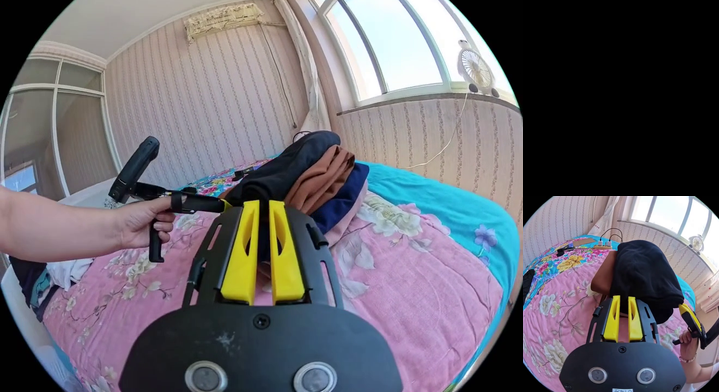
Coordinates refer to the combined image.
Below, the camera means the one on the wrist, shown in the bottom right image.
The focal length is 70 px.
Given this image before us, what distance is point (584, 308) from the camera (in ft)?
0.840

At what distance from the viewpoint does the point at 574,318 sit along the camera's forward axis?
0.746ft

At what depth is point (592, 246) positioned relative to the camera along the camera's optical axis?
628 mm

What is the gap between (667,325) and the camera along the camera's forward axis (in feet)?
0.844

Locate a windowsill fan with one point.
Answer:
[697, 243]

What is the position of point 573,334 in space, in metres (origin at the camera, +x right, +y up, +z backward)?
(-0.186, -0.151, -0.198)

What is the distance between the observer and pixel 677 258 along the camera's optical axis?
2.579 ft

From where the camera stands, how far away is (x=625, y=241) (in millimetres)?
1205

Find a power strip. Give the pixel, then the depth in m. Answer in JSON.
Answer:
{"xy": [604, 247], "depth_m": 0.603}

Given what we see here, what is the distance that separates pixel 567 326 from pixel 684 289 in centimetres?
79.8

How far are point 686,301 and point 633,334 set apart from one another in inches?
22.19

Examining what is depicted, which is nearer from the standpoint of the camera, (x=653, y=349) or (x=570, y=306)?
(x=653, y=349)

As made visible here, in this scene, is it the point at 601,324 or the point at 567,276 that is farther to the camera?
the point at 567,276

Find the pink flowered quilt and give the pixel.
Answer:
[556,293]

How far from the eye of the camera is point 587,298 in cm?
28.0

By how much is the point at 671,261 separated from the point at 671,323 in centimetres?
110.2

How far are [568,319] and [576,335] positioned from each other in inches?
2.84

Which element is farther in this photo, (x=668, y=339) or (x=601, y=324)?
(x=668, y=339)

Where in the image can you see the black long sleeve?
[643,274]

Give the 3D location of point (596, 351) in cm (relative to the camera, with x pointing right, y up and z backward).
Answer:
(-2.1, -4.7, -4.2)

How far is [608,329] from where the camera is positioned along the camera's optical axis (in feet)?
0.219
